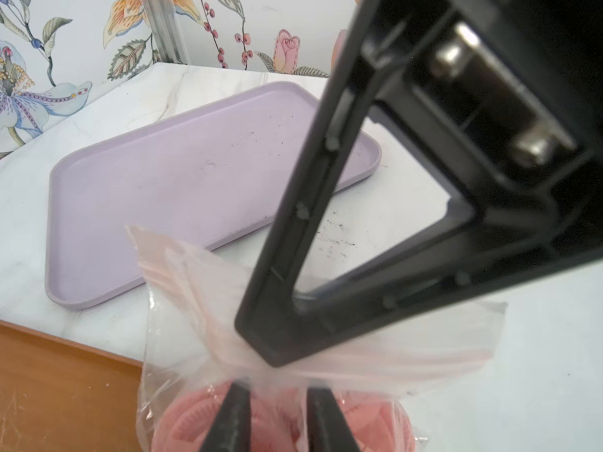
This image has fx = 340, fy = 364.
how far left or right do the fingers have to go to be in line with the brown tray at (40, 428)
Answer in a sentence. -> The side-to-side move that centers the gripper on the brown tray at (40, 428) is 137 mm to the left.
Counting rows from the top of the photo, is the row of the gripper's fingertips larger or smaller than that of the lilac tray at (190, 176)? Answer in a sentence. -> The row number is larger for the gripper's fingertips.
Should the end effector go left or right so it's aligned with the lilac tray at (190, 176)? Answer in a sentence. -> For alignment with the lilac tray at (190, 176), the direction of travel is left.
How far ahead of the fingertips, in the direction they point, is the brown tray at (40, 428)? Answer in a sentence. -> The gripper's remaining advance to be level with the brown tray at (40, 428) is 55 mm.
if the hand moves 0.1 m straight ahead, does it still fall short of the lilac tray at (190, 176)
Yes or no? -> yes
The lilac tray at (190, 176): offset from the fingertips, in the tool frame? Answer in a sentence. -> In the gripper frame, the offset from the fingertips to the lilac tray at (190, 176) is 92 mm to the left, 41 mm down and 258 mm forward.
